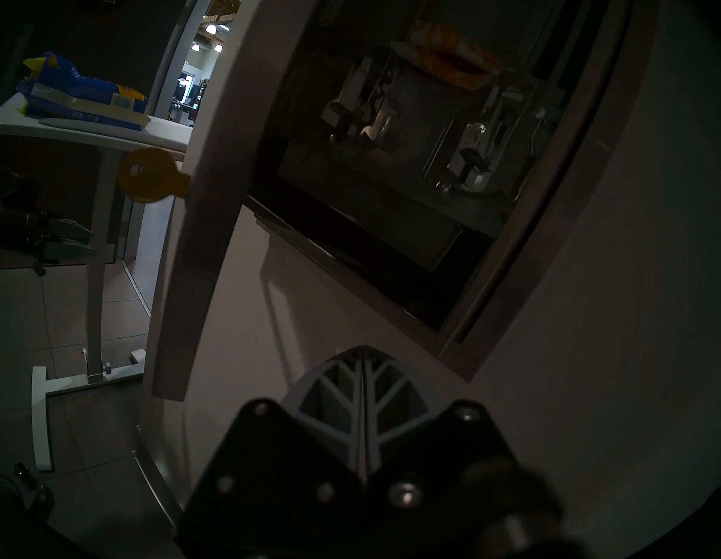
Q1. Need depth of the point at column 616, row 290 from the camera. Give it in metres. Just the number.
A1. 0.191

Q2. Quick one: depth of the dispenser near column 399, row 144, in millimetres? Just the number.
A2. 236

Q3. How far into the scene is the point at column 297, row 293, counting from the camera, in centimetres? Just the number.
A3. 36.0

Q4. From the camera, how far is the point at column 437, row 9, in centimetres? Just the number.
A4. 22.2

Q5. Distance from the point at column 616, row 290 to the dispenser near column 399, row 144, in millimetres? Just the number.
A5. 206

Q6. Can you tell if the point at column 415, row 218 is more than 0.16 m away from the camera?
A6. yep

